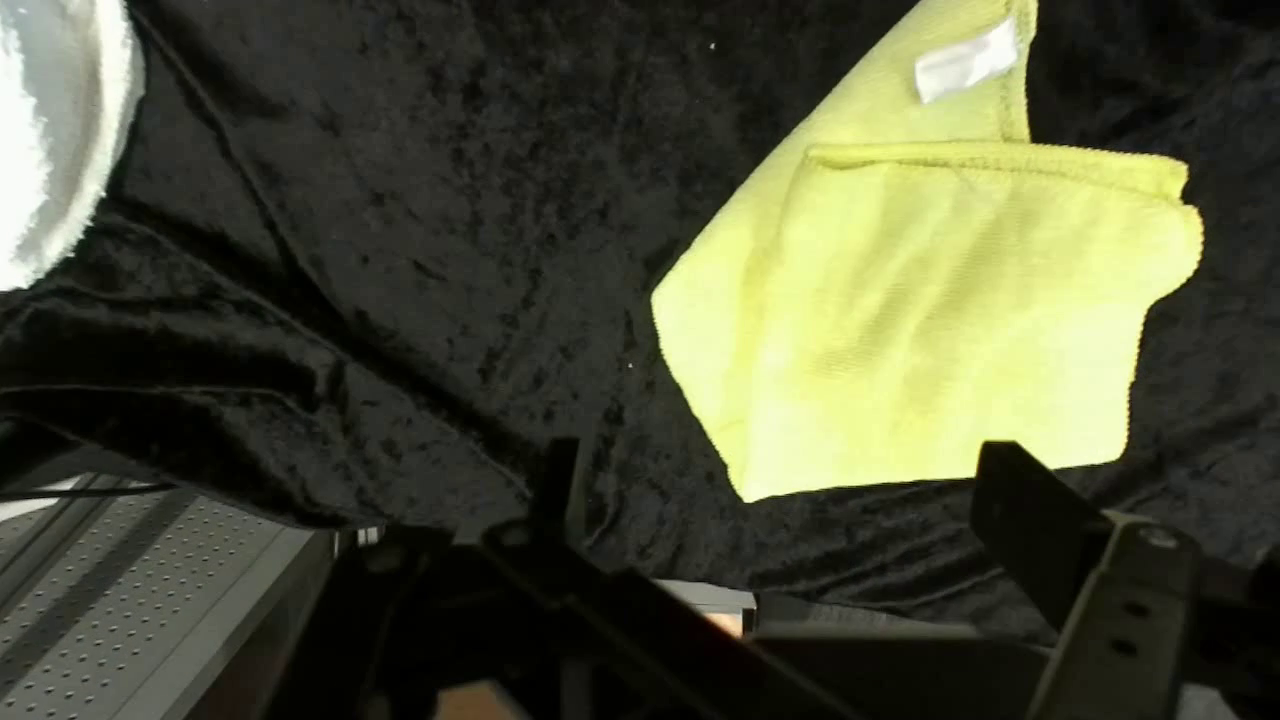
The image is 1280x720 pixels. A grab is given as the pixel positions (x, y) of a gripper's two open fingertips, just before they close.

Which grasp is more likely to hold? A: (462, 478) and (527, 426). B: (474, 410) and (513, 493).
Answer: A

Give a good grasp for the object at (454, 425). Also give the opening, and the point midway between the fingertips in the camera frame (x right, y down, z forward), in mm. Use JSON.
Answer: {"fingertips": [[454, 449], [486, 414]], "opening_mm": 28, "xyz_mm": [-83, 32, 351]}

